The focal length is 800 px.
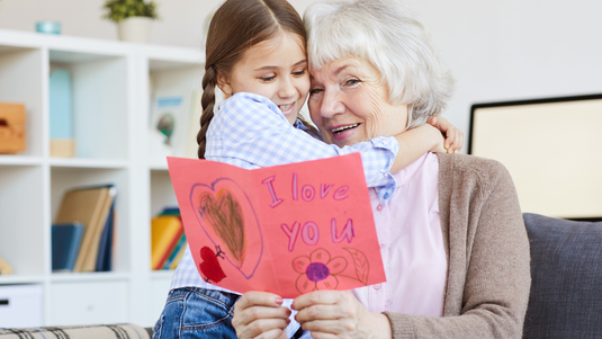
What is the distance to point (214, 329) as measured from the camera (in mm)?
1180

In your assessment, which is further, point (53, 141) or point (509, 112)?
point (53, 141)

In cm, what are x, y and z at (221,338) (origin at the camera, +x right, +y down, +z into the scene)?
(-12, 25, 118)

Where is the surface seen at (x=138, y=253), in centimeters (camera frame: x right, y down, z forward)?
(-66, 35, 327)

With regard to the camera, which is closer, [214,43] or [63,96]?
[214,43]

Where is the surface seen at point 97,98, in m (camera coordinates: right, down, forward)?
(-0.86, -0.30, 3.37)

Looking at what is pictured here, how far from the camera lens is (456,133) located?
58.0 inches

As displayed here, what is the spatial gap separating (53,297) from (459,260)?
2206mm

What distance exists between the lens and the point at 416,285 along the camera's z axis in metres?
1.29

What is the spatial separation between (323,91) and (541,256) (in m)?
0.54

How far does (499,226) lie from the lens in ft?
4.15

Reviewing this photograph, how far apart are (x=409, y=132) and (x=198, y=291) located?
18.1 inches

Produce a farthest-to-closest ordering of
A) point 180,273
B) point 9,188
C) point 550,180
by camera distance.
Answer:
point 9,188 → point 550,180 → point 180,273

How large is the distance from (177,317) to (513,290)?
1.64ft

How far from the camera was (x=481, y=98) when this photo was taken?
2852mm

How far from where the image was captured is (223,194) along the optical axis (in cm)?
101

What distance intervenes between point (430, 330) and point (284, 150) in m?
0.34

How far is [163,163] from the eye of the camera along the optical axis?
336 cm

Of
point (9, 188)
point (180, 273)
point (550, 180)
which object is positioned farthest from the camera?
point (9, 188)

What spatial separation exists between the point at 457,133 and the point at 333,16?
310 mm

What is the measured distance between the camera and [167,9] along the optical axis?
382 centimetres

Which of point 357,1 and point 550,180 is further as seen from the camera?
point 550,180

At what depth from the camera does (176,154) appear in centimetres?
334
